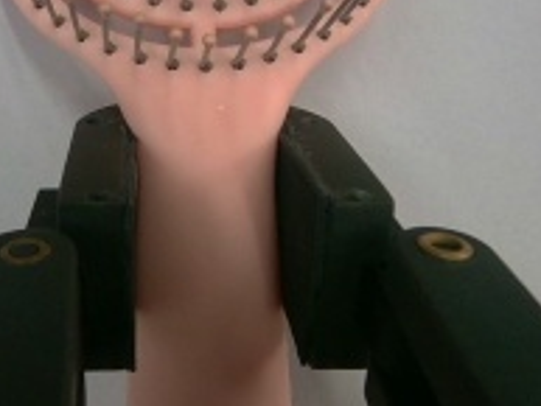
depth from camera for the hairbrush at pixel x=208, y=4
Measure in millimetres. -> 89 millimetres
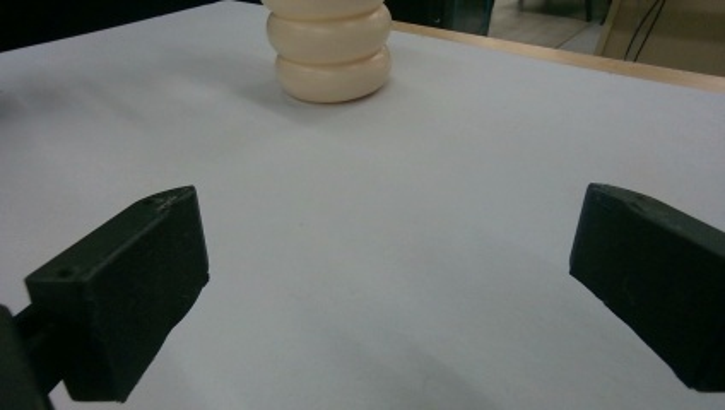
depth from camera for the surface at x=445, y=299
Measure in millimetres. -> 160 millimetres
